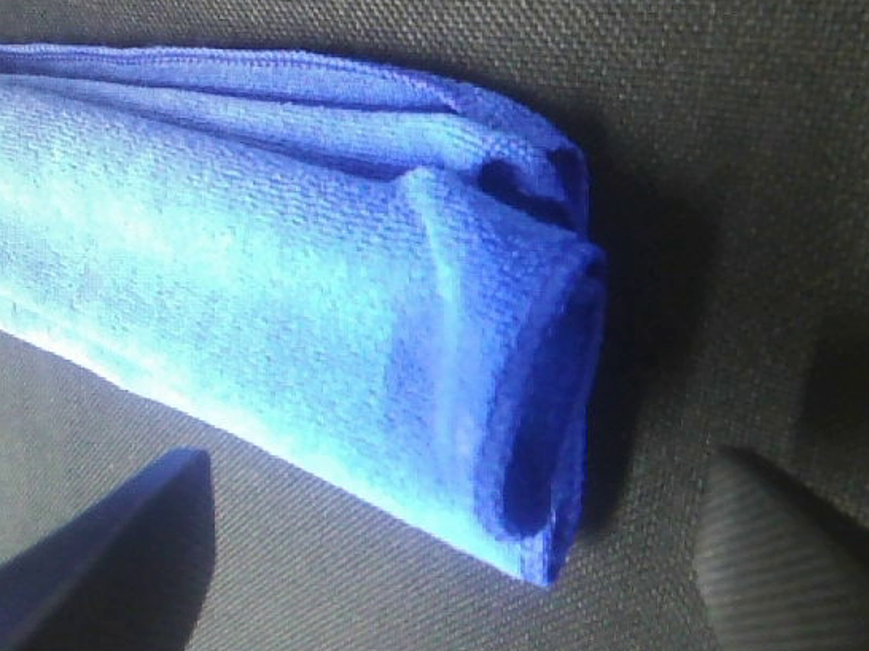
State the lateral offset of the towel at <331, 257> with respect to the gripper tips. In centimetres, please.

left by 2.1

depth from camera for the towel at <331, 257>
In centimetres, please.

13.9

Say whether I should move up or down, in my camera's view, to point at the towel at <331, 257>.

up

